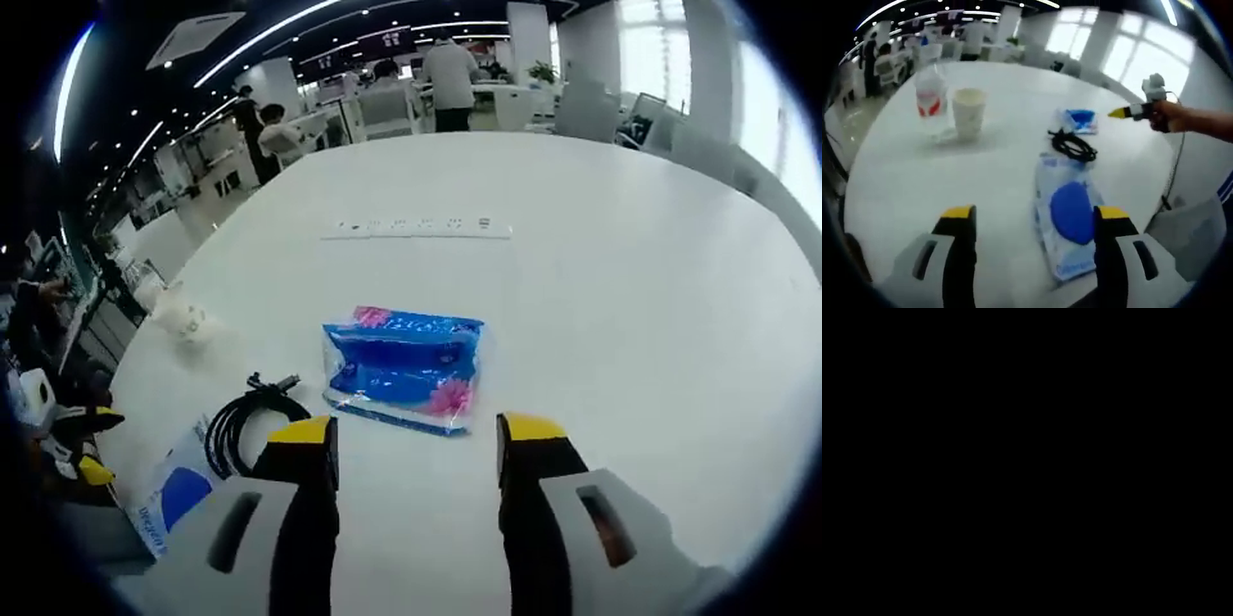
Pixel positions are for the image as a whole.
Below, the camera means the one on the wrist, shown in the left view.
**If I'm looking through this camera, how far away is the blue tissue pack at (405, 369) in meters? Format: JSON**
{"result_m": 0.207}

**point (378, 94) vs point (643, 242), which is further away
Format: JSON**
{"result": "point (378, 94)"}

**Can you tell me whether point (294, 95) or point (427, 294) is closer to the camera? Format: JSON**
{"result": "point (427, 294)"}

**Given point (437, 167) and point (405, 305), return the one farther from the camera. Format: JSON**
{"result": "point (437, 167)"}

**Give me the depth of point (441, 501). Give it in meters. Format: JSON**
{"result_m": 0.155}

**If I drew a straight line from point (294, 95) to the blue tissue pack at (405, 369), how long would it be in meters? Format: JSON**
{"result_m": 4.863}

